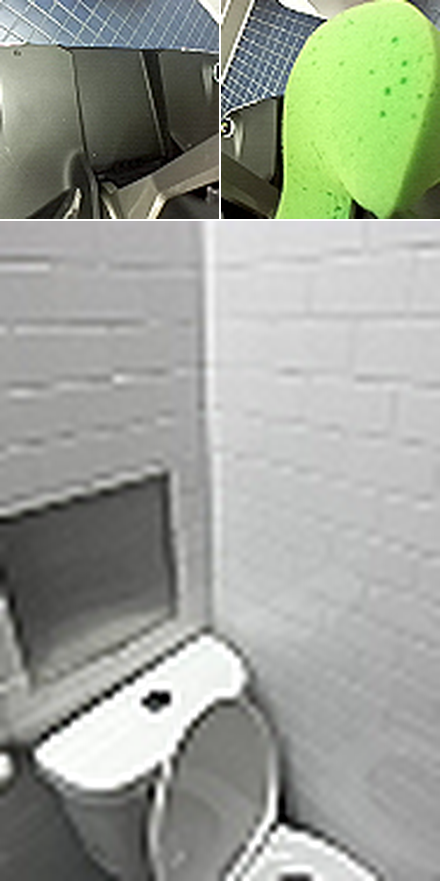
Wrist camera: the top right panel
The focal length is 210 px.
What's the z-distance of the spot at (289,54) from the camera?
Around 0.875 m
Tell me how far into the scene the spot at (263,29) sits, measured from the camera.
Around 0.976 m
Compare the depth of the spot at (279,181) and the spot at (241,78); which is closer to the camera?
The spot at (279,181)
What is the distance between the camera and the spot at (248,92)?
Around 0.984 m
